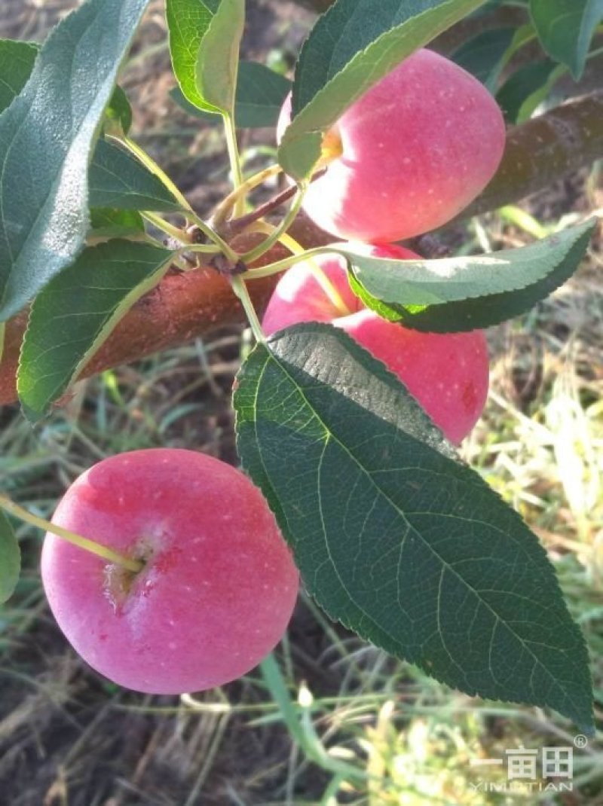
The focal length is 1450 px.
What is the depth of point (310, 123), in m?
0.27
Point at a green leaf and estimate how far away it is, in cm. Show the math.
Pixel: (402, 527)
Endpoints: (253, 353), (586, 727)
Span in pixels = sqrt((586 - 253)^2 + (727 - 353)^2) = 501 px
Physical span: about 8.9 cm
Depth = focal length * physical span / span in pixels = 1450 * 8.9 / 501 = 25.8 cm
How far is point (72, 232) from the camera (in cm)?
23.8
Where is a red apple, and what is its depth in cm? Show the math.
Pixel: (180, 578)
Endpoints: (76, 482), (262, 656)
Span in pixels = sqrt((262 - 76)^2 + (656 - 482)^2) = 255 px
Physical span: about 5.0 cm
Depth = focal length * physical span / span in pixels = 1450 * 5.0 / 255 = 28.4 cm
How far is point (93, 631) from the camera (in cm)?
28.7
